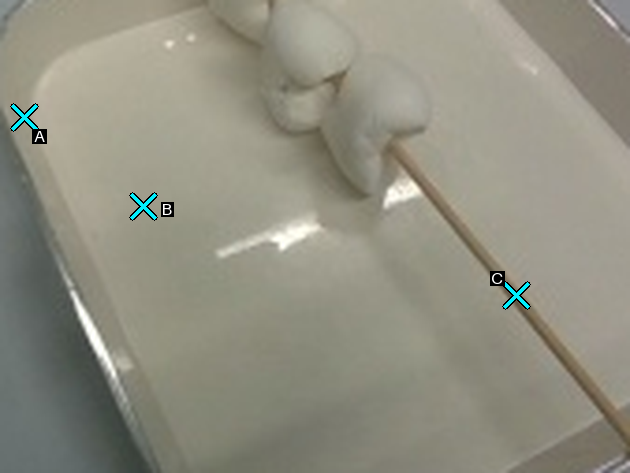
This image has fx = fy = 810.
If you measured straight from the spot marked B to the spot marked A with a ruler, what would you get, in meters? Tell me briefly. Looks like 0.037 meters.
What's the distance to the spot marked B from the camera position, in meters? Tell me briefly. I'd estimate 0.185 meters.
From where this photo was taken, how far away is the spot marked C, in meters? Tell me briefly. I'd estimate 0.181 meters.
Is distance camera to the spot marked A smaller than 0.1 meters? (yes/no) No
